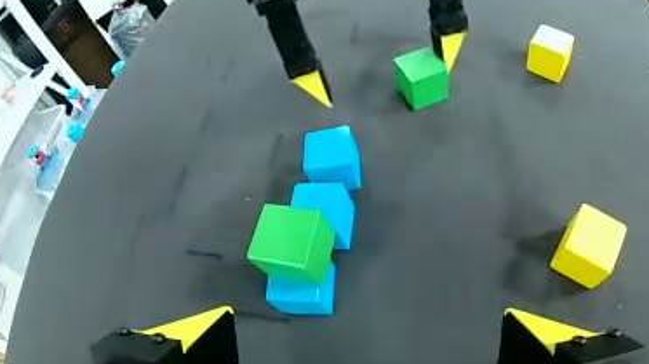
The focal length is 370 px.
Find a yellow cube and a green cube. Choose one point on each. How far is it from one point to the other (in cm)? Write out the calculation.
Yellow cube: at (590, 242), depth ≈ 16.1 cm
Green cube: at (293, 237), depth ≈ 16.5 cm
Gap across the image ≈ 14.9 cm
Depth gap = 16.5 − 16.1 = 0.4 cm
Straight-line distance = √(gap across the image² + depth gap²) = √(14.9² + 0.4²) = 14.9 cm
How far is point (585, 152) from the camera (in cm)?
22.2
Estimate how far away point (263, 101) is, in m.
0.306
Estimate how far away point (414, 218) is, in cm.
22.3
